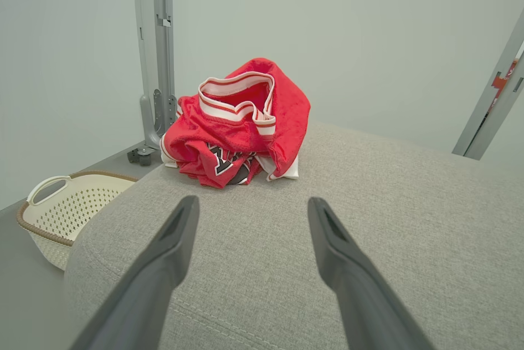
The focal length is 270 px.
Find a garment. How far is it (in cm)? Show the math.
Position in the image: (234, 136)
Opposite edges: (166, 132), (308, 114)
Span in the image = √((308 - 166)² + (132 - 114)²) = 143 px
Actual span ≈ 17.3 cm
Distance from the camera = focal length × actual span / span in the image = 270 × 17.3 / 143 = 32.7 cm
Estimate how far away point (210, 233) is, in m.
0.271
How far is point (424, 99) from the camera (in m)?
0.726
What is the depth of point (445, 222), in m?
0.298
